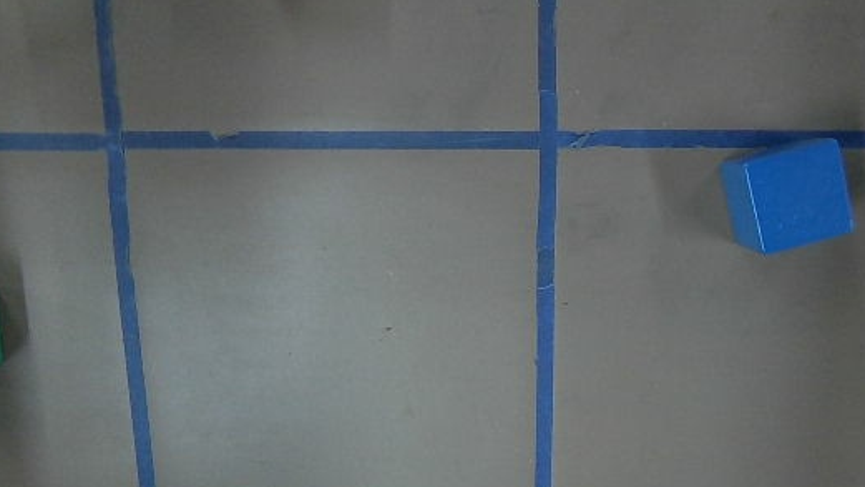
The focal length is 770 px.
<question>How wide is the blue block where the fingers would close on it? [inches]</question>
<answer>Approximately 2.4 inches.</answer>
